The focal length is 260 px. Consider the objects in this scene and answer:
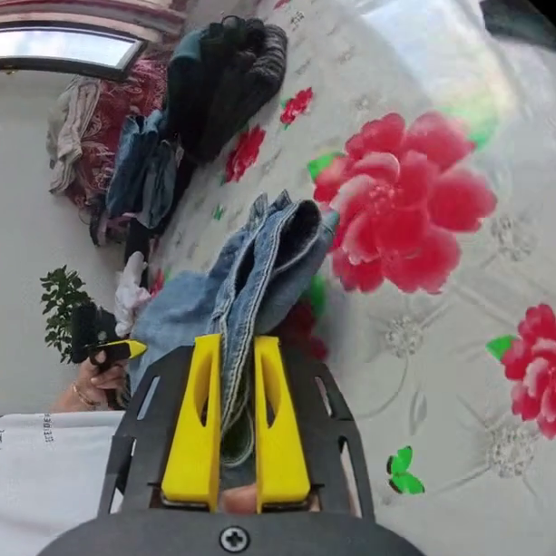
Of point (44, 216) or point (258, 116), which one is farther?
point (44, 216)

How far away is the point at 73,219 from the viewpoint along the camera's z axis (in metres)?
1.25

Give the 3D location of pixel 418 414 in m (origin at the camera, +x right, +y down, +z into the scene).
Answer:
(0.111, 0.094, 0.164)

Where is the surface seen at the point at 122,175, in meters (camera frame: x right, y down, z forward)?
(-0.450, -0.342, 0.681)

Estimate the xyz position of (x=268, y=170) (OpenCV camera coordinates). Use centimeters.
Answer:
(-0.9, -17.9, 42.2)

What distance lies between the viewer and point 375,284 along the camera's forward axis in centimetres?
23.0

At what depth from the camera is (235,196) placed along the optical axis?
0.50 metres

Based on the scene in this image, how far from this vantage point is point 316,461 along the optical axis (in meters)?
0.06

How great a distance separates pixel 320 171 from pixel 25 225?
1.66 metres

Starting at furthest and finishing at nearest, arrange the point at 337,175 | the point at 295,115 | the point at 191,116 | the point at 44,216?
the point at 44,216
the point at 191,116
the point at 295,115
the point at 337,175

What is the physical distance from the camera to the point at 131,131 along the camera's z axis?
2.194 feet

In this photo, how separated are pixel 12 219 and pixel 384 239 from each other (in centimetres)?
180.5

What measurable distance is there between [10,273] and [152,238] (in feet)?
2.97

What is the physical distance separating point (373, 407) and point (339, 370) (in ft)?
0.16

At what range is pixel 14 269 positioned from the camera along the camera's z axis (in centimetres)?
94.1

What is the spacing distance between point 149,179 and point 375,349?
2.615 feet

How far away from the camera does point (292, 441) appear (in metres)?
0.06

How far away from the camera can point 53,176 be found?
1149mm

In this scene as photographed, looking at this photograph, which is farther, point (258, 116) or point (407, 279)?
point (258, 116)

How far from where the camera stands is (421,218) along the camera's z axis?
0.21m

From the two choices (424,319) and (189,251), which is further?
(189,251)

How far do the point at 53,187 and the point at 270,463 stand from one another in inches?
72.20

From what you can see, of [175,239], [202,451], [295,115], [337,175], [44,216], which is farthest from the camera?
[44,216]
